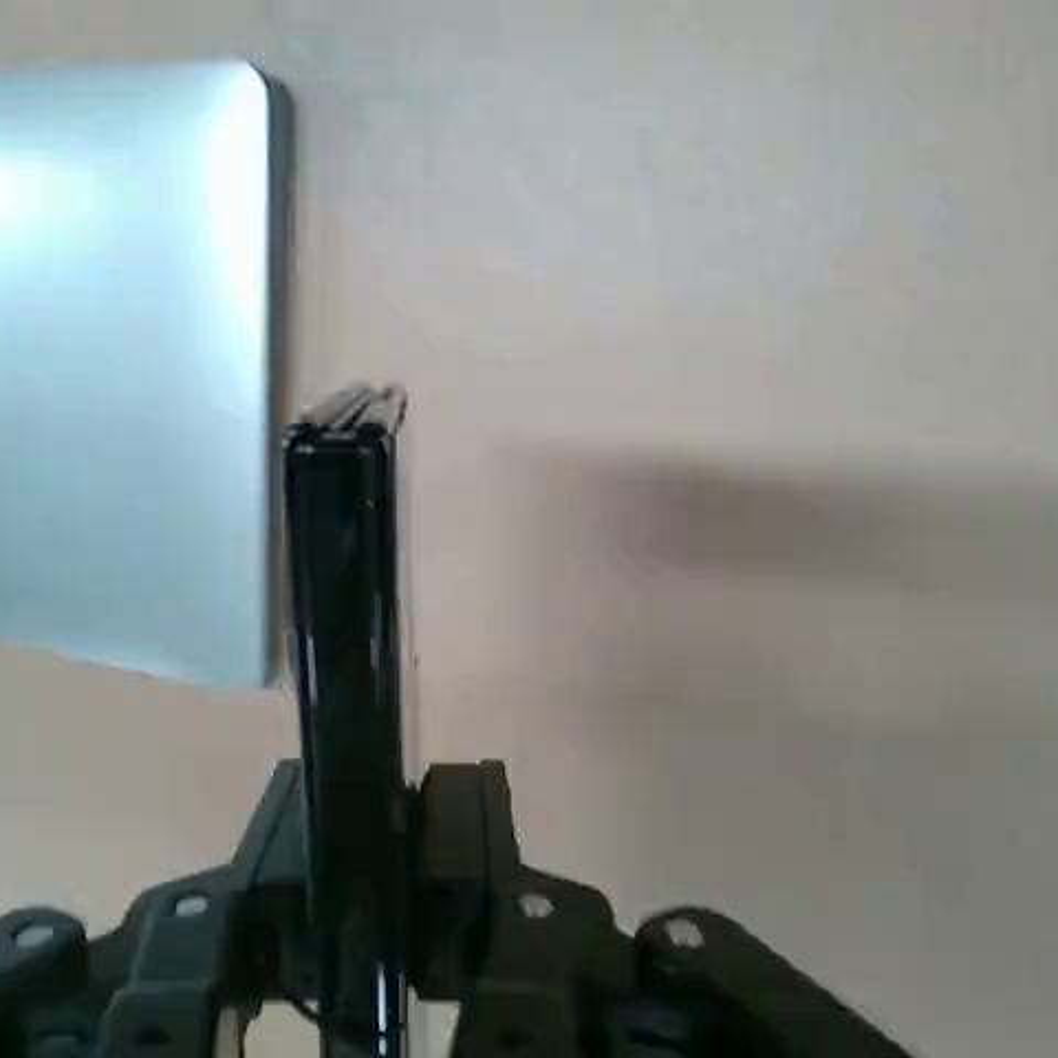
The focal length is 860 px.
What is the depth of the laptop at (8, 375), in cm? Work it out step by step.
True size ≈ 20.7 cm
Opposite edges: (8, 73), (8, 638)
Apparent size = 638 - 73 = 565 px
Depth = focal length × true size / apparent size = 860 × 20.7 / 565 = 31.5 cm
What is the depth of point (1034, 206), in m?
0.211
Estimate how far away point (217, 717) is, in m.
0.327
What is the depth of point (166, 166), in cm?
27.3
